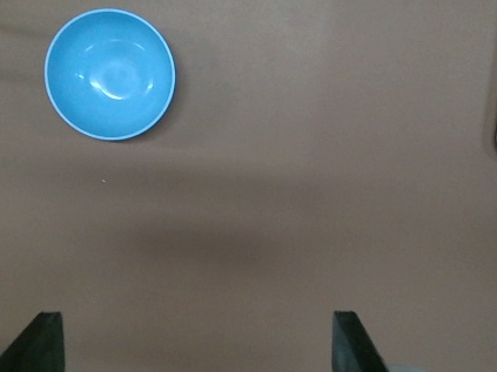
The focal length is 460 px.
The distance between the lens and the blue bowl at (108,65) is 505 millimetres.
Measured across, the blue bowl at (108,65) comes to 133 millimetres.
